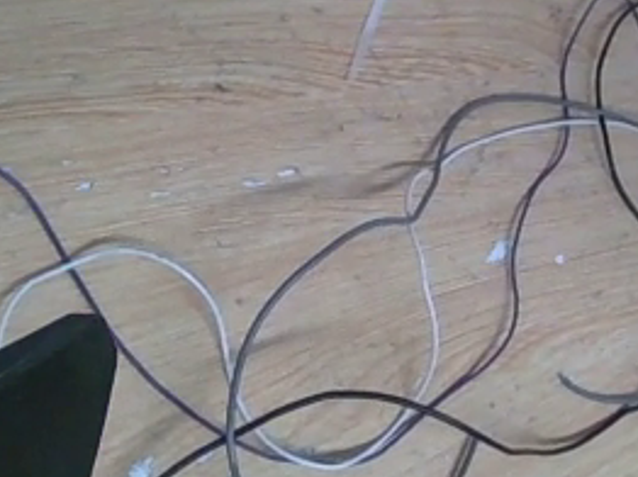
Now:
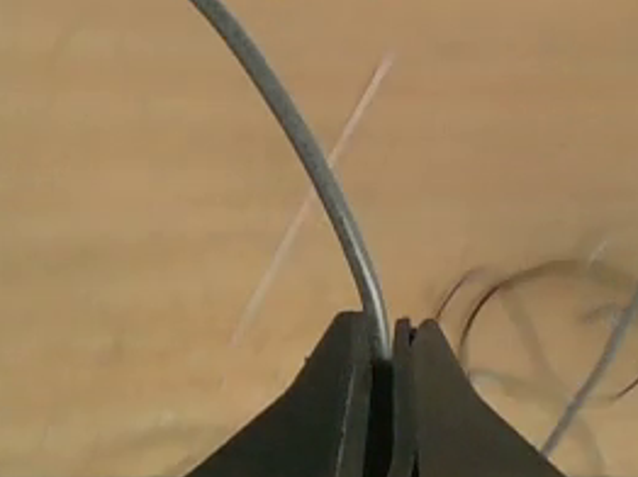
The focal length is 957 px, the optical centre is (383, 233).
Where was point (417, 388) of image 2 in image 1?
on the gripper
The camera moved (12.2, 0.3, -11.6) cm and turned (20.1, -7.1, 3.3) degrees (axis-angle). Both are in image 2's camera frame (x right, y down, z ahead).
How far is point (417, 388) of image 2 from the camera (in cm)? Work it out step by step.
In image 1: it moves with the camera, so can't triangulate
Estimated depth ≈ 10.8 cm
